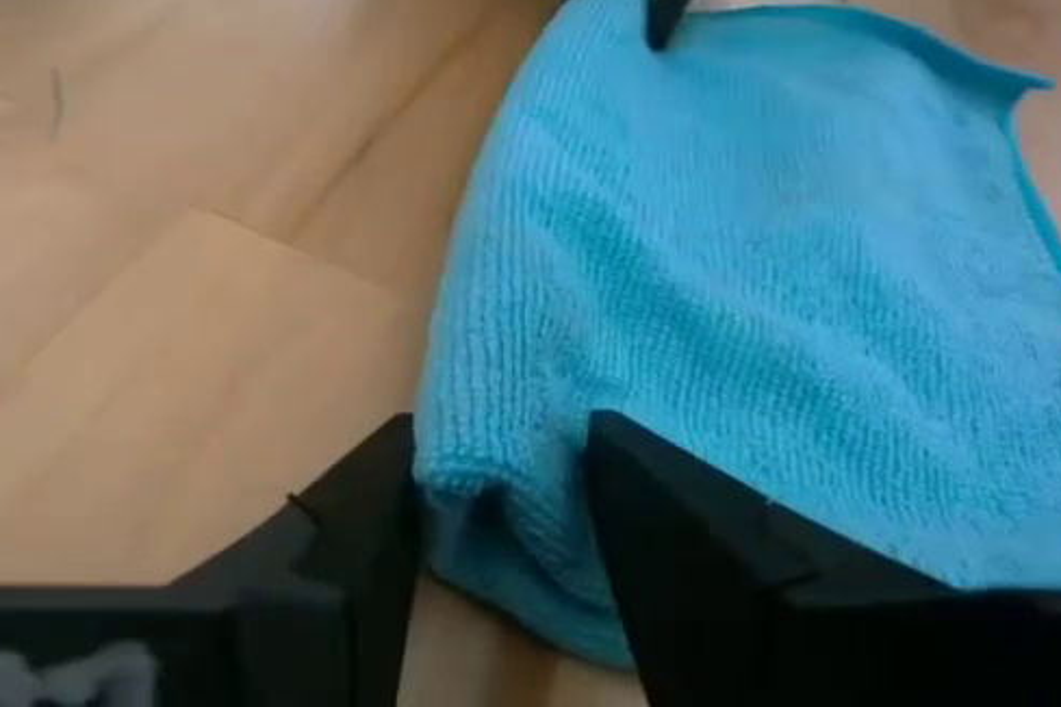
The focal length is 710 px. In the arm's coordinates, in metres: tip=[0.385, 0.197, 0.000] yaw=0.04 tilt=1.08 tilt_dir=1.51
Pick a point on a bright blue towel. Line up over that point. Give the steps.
Bright blue towel: at (758, 265)
Going straight down, the gripper lands at: (500, 440)
Offset right in the image ≈ 0.062 m
Offset up in the image ≈ 0.053 m
Image right, in the arm's axes = (cos(yaw), sin(yaw)) = (cos(0.04), sin(0.04)) = (0.999, 0.040)
Image up, in the arm's axes = (-sin(yaw), cos(yaw)) = (-0.040, 0.999)
Move = offset right × image right + offset up × image up = 0.062 × (0.999, 0.040) + 0.053 × (-0.040, 0.999) = (0.060, 0.055) m
New position = tip + move = (0.385, 0.197) + (0.060, 0.055) = (0.445, 0.252) m
Length of the move = √(0.060² + 0.055²) = 0.081 m
Lined up to begin with (within 0.02 m)? 0.081 ≥ 0.02, so no
